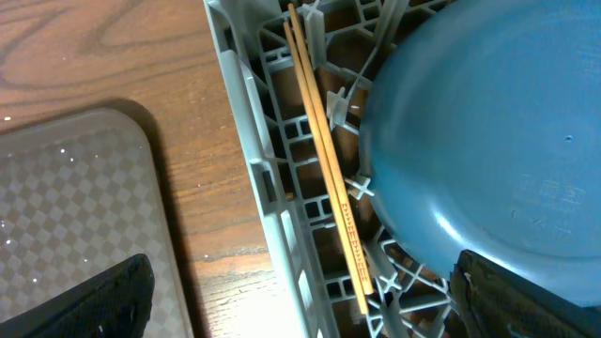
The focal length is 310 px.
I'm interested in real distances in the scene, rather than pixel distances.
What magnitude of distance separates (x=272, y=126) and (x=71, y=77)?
21.1 centimetres

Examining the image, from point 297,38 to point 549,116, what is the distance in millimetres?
178

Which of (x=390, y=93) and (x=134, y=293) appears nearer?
(x=134, y=293)

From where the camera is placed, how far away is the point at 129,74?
0.935ft

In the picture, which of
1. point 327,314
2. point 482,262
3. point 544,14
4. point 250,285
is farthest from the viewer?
point 250,285

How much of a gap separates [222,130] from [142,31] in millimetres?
123

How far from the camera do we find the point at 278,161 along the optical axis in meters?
0.226

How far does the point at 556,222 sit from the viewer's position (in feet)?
0.497

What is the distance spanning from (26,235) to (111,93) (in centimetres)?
15.9

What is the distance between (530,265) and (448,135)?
0.079m

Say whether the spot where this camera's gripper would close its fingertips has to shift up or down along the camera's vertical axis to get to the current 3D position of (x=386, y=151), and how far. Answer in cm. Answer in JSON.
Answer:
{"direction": "up", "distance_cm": 4.4}

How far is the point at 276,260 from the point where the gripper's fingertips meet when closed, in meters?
0.075

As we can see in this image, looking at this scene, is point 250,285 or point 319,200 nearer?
point 319,200

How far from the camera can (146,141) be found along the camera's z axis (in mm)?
275

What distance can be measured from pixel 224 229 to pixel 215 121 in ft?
0.320

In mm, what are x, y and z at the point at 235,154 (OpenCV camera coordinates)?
(-56, -12, 273)

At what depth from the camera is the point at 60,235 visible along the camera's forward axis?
11.24 inches

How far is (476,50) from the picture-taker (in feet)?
0.517

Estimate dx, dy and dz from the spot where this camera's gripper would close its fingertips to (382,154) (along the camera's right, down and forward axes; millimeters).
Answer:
(49, -42, 82)

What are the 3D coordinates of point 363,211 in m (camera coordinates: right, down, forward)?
(0.055, 0.037, 0.254)

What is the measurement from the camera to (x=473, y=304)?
0.085m

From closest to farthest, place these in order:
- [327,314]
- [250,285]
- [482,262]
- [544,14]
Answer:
[482,262]
[544,14]
[327,314]
[250,285]

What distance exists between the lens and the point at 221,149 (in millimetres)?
275

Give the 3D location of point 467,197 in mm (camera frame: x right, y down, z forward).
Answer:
(89, 16, 159)

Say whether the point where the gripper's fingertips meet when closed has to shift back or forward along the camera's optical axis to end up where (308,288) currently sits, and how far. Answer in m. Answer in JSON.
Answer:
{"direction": "forward", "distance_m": 0.094}

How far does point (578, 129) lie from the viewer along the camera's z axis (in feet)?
0.486

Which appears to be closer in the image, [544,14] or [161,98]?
[544,14]
